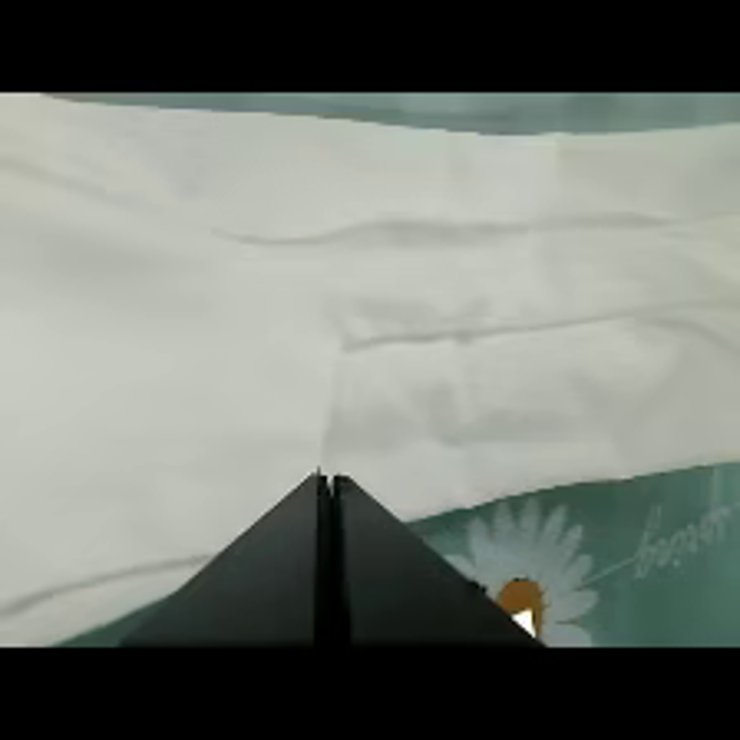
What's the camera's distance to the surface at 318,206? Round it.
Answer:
13 inches
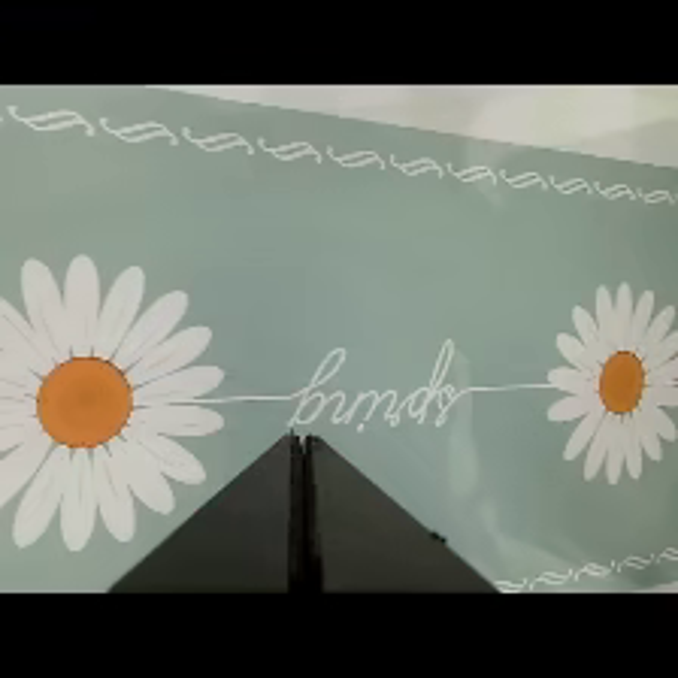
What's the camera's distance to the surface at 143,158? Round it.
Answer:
12 inches
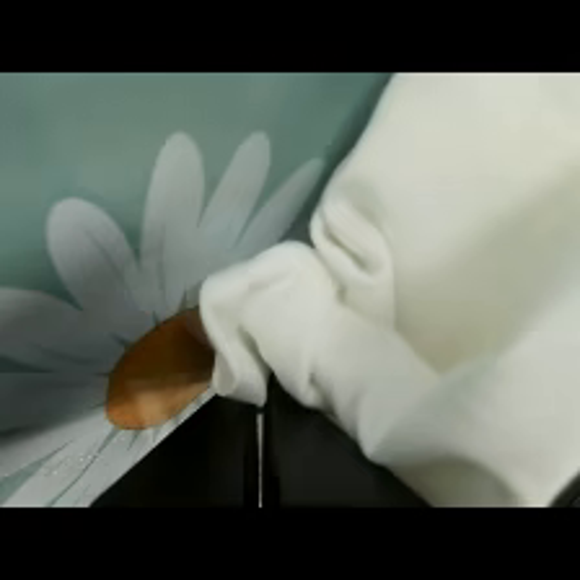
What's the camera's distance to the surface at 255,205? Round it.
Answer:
6 inches
